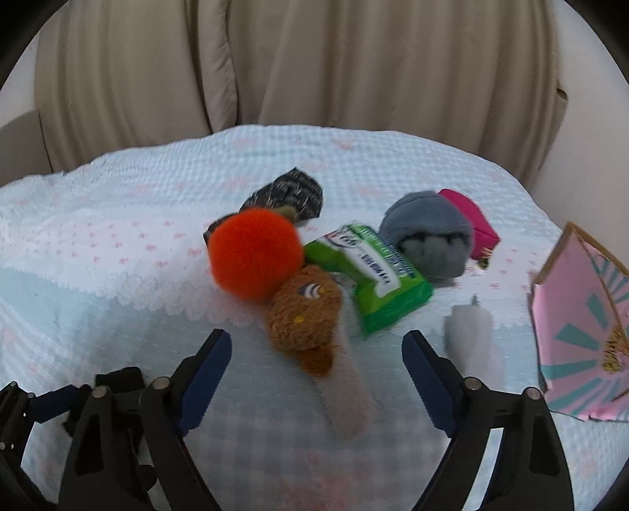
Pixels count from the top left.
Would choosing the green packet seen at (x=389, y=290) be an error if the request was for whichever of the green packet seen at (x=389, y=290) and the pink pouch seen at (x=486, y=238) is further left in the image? No.
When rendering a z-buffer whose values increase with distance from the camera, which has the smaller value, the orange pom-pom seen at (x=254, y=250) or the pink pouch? The orange pom-pom.
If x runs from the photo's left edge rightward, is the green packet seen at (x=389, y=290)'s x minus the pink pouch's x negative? Yes.
